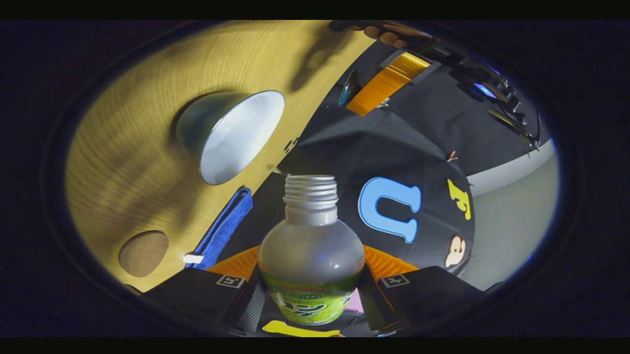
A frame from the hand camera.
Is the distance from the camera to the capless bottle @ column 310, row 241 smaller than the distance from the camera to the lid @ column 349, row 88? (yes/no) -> yes
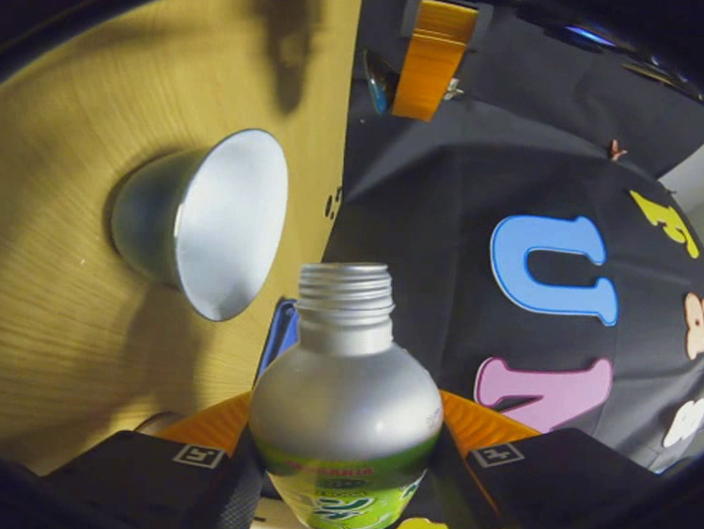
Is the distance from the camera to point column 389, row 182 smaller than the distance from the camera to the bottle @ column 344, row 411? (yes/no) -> no
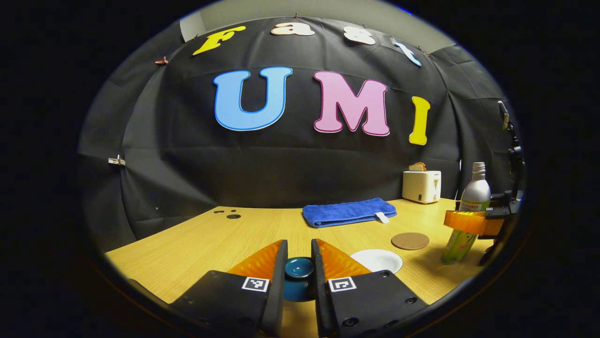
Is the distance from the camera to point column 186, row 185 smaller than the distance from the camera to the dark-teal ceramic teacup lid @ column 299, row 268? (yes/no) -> no
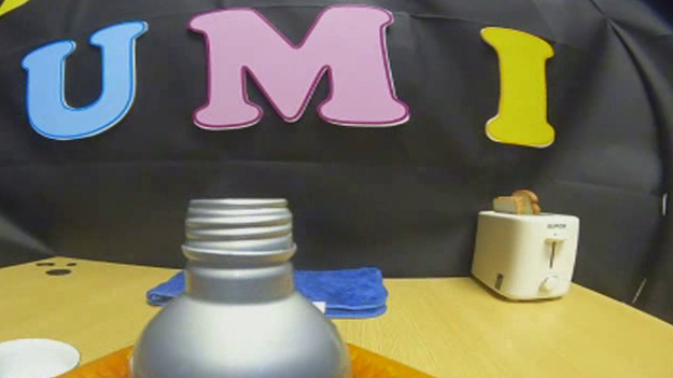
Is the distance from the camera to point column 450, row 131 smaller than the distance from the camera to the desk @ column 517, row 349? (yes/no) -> no
